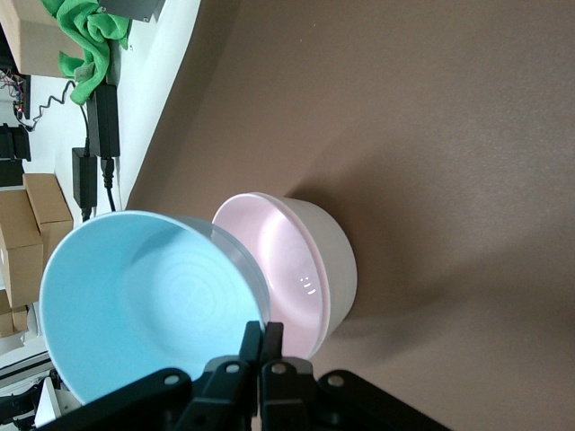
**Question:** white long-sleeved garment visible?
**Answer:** no

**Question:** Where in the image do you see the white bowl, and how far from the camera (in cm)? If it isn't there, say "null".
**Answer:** (x=334, y=261), 21.0 centimetres

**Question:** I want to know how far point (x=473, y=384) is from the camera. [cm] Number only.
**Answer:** 19.4

